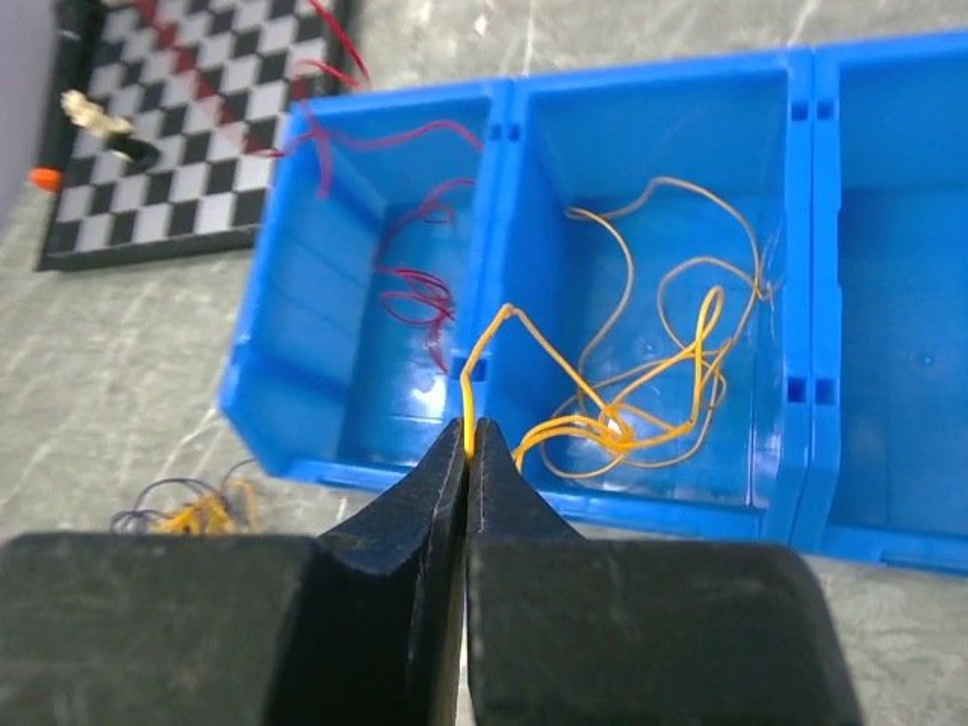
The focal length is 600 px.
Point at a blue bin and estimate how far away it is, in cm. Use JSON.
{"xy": [885, 498], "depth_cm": 31.9}
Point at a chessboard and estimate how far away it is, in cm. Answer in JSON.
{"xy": [197, 203], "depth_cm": 52.0}
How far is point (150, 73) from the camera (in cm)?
59.1
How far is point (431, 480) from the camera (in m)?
0.101
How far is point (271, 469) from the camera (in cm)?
37.3
